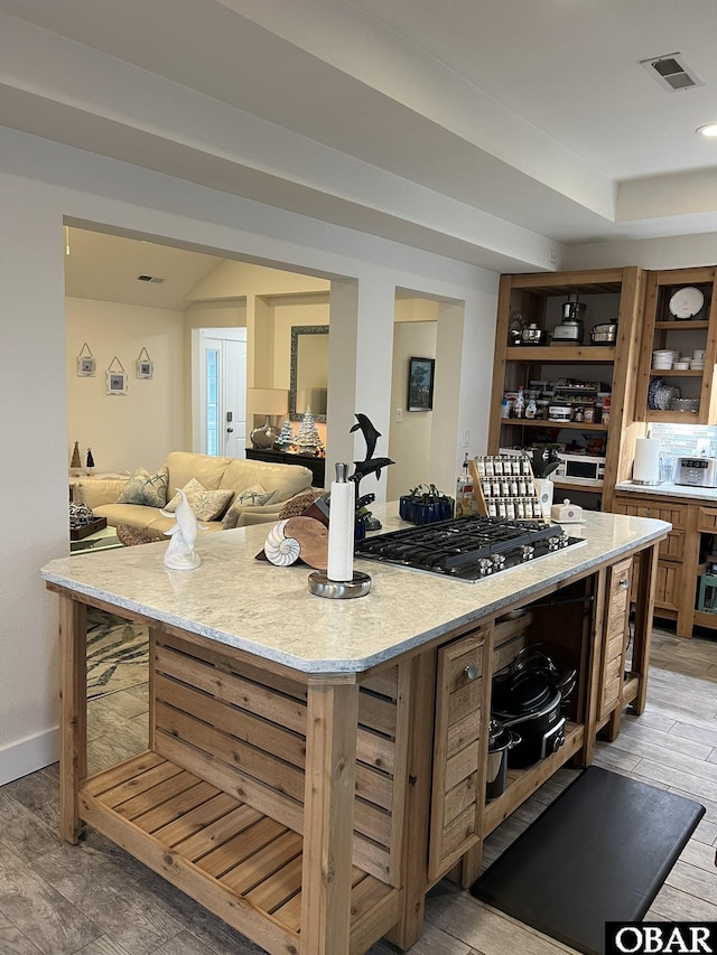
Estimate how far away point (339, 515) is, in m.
1.979
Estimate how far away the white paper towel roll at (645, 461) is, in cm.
496.1
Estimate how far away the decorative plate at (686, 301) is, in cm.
490.2
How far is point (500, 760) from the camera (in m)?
2.371
